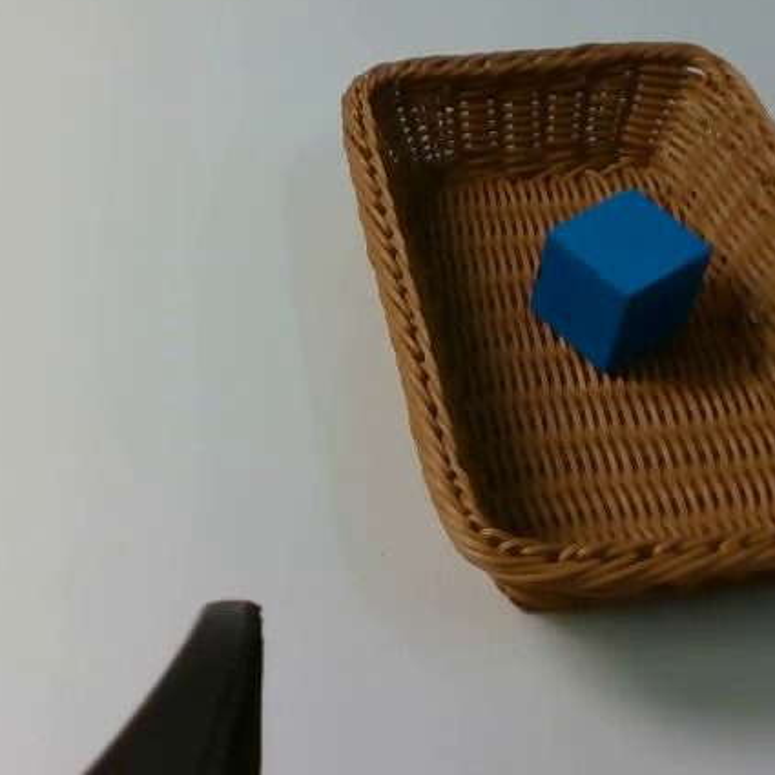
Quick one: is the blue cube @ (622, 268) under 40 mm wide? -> No
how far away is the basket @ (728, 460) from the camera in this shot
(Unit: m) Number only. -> 0.473
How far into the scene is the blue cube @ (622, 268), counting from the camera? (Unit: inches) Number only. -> 18.5
